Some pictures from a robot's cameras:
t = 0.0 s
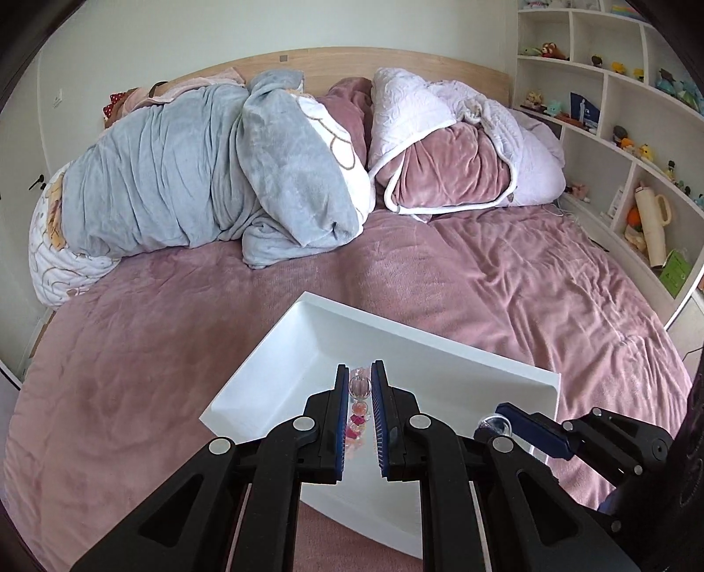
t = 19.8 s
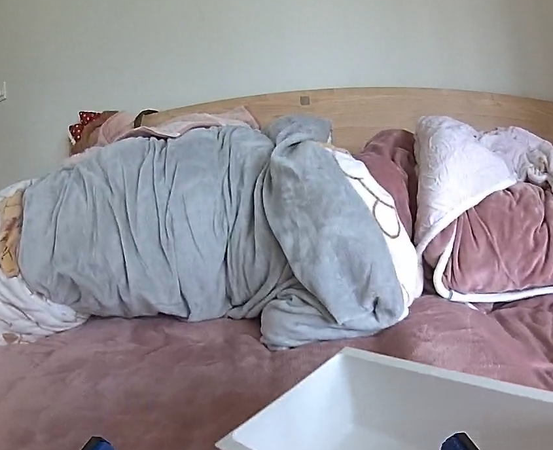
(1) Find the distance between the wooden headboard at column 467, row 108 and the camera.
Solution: Around 1215 mm
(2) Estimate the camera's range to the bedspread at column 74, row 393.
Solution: Around 565 mm
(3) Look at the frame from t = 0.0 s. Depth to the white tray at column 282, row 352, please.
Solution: Around 298 mm
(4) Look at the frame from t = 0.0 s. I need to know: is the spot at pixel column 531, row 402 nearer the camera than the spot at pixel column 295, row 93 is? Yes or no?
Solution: Yes
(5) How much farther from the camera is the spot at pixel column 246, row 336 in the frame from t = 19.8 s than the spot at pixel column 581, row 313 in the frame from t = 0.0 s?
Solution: 289 mm
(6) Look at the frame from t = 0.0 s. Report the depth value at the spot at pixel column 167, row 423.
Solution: Around 295 mm
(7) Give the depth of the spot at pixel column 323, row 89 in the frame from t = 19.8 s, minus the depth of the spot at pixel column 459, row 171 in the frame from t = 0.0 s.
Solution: 692 mm
